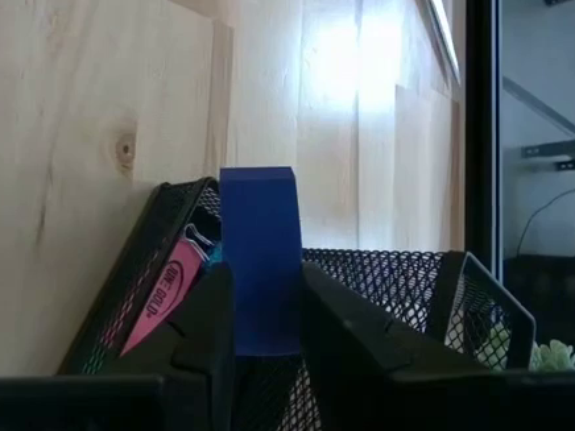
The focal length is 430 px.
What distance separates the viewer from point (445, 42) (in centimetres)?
33.5

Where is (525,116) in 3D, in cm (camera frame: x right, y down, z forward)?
(129.1, -54.4, 251.8)

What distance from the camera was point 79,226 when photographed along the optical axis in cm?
14.5

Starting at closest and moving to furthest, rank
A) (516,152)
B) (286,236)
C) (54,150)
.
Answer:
(286,236)
(54,150)
(516,152)

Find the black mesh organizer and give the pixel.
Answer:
[394, 305]

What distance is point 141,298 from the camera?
12.7cm

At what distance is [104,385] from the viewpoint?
3.4 centimetres

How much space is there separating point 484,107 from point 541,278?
227.1 cm

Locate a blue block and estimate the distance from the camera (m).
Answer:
(259, 256), 0.103 m

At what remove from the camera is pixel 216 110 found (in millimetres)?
189

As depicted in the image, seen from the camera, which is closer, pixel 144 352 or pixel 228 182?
pixel 144 352

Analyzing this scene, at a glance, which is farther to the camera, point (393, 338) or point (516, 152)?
point (516, 152)

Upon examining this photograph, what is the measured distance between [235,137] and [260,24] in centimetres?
6.1

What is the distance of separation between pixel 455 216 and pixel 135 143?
261mm

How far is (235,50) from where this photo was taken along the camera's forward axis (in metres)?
0.198

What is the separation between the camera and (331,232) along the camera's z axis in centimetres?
24.1

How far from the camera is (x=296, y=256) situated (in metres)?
0.104

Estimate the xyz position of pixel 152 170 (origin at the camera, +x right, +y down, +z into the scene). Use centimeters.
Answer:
(-5.4, -1.8, 16.6)

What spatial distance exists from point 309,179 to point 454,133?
16.9 centimetres
